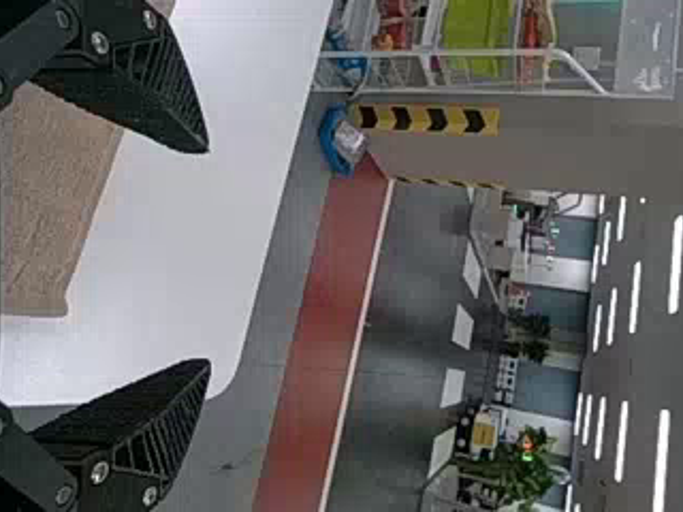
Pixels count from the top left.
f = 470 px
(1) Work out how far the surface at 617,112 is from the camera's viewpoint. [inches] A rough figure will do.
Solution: About 76 in.
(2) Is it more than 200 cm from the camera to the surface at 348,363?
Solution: Yes.
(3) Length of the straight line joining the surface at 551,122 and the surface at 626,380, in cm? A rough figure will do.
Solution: About 705 cm.
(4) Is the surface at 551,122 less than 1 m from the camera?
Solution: No.
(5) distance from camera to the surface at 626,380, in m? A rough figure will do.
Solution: About 7.32 m.
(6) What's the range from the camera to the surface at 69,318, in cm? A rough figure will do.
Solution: About 33 cm.
